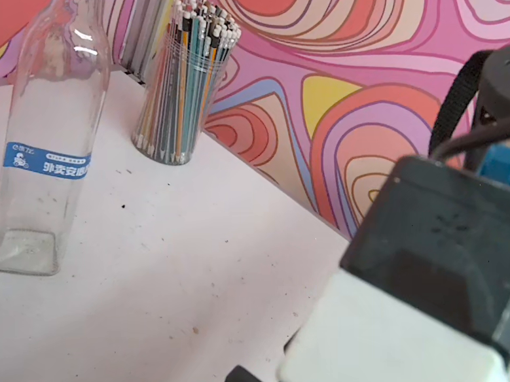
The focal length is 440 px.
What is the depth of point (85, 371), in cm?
34.0
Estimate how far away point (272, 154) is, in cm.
77.1
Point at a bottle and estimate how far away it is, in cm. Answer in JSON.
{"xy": [67, 49], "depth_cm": 28.5}
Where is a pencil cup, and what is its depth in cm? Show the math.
Location: (180, 87)
Edges: (154, 160), (198, 42)
Size in pixels = √((198 − 154)² + (160 − 42)²) = 126 px
Actual size ≈ 15.7 cm
Distance from the camera = focal length × actual size ÷ size in pixels = 440 × 15.7 ÷ 126 = 54.8 cm
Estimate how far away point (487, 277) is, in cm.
7.6
